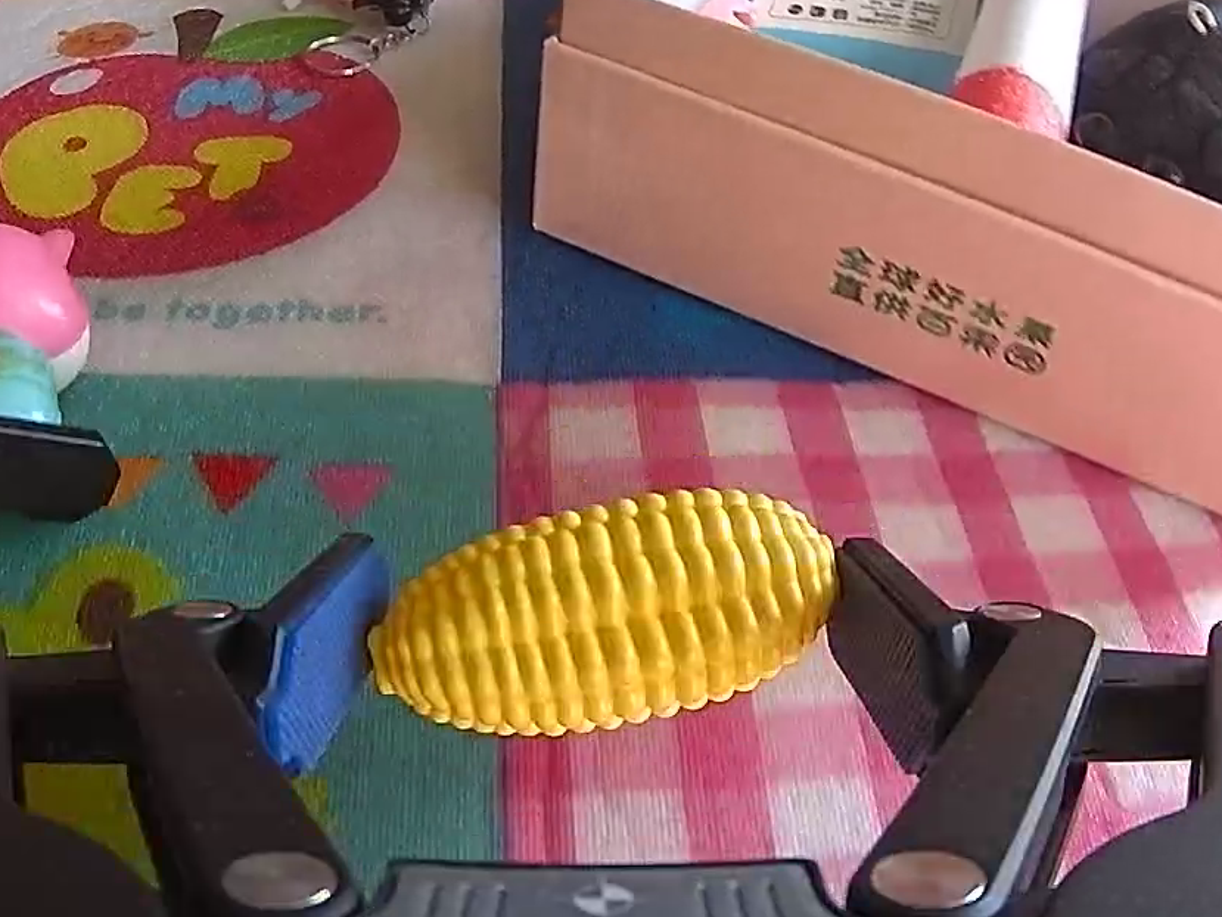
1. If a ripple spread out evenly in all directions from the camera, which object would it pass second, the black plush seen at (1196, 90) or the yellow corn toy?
the black plush
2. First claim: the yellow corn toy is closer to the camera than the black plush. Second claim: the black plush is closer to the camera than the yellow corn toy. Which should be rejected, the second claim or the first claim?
the second claim
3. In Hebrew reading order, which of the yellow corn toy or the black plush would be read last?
the yellow corn toy
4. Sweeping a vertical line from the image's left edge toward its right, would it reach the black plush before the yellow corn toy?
no
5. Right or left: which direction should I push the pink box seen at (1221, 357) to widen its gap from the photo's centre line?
right
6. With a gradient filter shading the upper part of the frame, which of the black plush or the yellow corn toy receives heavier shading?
the black plush
